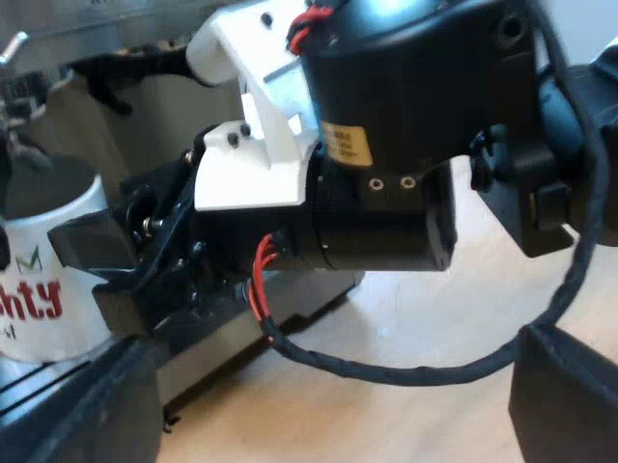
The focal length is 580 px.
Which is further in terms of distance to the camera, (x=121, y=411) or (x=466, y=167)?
(x=466, y=167)

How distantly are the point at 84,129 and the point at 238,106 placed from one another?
0.141 metres

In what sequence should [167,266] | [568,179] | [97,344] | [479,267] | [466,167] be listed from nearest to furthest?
[568,179], [167,266], [97,344], [479,267], [466,167]

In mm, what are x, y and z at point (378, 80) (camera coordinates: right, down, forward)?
(19, -51, 182)

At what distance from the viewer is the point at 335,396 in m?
0.396

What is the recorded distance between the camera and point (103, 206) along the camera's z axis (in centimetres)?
32.8

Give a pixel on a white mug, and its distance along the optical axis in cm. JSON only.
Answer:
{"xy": [48, 288], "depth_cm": 31.2}

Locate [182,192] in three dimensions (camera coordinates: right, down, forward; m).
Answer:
(-0.059, -0.024, 0.258)

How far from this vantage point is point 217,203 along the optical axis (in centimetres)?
24.1

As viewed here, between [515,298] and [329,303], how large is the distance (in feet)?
0.506

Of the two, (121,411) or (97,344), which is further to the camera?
(97,344)

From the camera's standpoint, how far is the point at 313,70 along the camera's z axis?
0.194 metres

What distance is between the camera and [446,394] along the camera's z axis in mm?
401

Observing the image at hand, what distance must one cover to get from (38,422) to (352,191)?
0.155 metres

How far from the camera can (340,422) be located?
37.9cm

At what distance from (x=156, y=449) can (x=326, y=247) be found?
131 mm

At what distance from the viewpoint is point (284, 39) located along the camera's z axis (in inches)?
9.28

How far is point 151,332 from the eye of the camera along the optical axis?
0.220 meters
